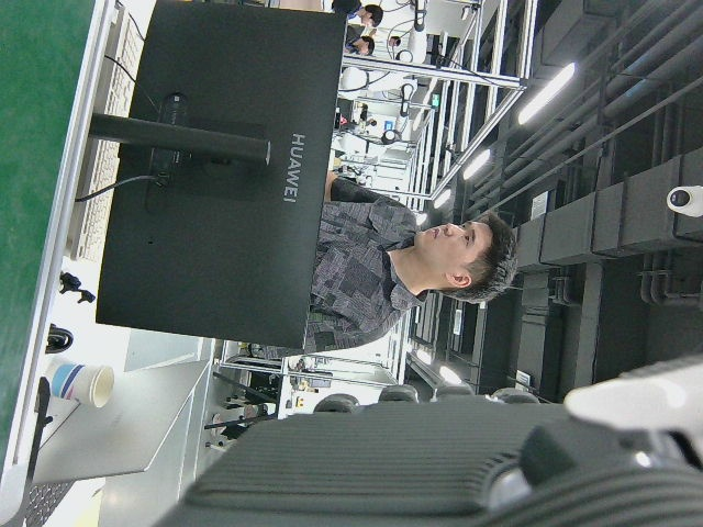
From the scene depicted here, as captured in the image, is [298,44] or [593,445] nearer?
[593,445]

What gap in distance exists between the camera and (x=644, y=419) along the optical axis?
0.085 m

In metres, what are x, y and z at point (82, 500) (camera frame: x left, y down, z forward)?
(0.537, 0.463, 1.007)

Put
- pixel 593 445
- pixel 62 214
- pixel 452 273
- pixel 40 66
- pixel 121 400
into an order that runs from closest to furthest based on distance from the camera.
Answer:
pixel 593 445 → pixel 40 66 → pixel 62 214 → pixel 121 400 → pixel 452 273

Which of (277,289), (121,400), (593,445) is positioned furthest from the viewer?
(121,400)

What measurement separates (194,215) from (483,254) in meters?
0.617

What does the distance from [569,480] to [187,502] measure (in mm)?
63

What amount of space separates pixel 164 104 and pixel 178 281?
284mm

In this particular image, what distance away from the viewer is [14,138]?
294mm

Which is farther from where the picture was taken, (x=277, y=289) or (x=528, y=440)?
(x=277, y=289)

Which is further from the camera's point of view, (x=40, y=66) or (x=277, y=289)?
(x=277, y=289)

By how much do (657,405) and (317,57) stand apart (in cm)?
80.5

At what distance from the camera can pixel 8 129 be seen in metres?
0.289

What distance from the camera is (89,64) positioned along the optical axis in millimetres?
449

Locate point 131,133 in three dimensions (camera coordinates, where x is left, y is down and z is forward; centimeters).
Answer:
(31.3, -18.9, 71.9)

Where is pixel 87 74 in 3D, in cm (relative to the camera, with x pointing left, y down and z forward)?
(23.7, -17.3, 45.4)

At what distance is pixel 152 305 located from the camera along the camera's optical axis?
794 millimetres

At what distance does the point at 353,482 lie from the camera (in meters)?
0.093

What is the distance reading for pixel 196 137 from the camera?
0.725 m

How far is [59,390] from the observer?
83.6 cm

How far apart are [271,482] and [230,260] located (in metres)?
0.721

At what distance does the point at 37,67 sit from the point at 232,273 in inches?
20.00

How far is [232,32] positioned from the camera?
80.8 centimetres
